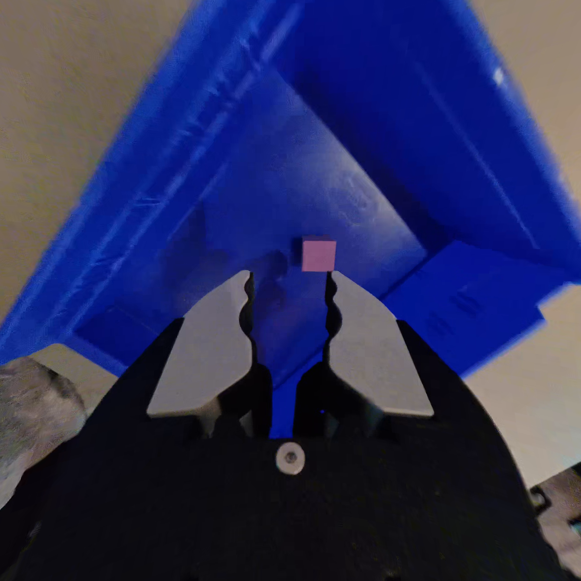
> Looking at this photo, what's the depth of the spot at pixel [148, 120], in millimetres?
Roughly 99 millimetres.
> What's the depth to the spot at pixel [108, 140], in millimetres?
Approximately 186 millimetres.
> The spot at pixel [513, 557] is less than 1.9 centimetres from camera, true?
No
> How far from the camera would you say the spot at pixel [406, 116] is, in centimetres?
Roughly 13.7 centimetres.
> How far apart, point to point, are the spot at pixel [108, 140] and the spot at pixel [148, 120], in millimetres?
Somewhere around 127 millimetres.
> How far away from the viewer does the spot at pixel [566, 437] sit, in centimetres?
31.0 centimetres or so.
